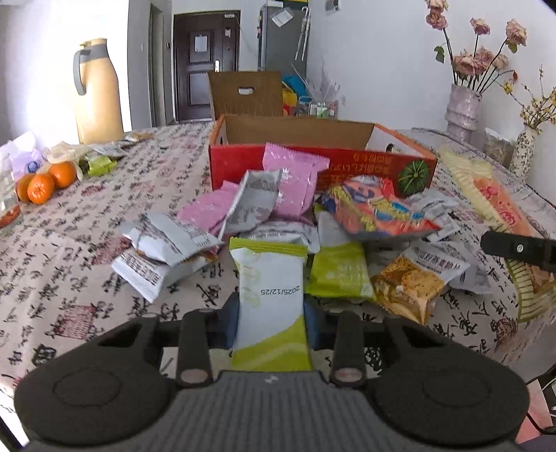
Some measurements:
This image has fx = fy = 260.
Seen from the camera, point x=146, y=32 lies at a depth of 2.3 m.
Seen from the camera, point x=90, y=115 lies at a depth of 0.5 m.
Seen from the camera, point x=290, y=196 lies at a depth of 0.3 m.
Seen from the camera, point x=301, y=90 lies at a depth of 2.5 m.
Seen from the camera, point x=281, y=11 lies at a depth of 2.3 m.
Seen from the camera, point x=160, y=23 lies at a depth of 2.8 m.
